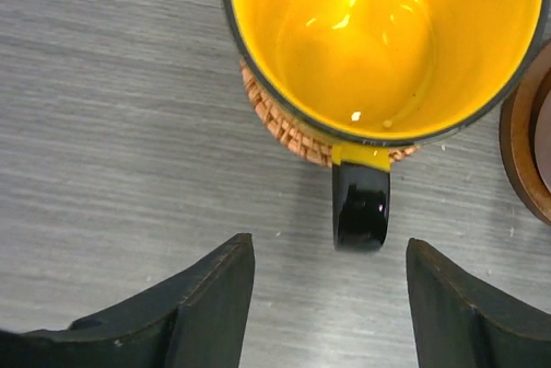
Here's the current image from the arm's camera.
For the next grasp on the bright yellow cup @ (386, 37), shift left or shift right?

right

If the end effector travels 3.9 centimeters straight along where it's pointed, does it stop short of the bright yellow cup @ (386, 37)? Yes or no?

yes

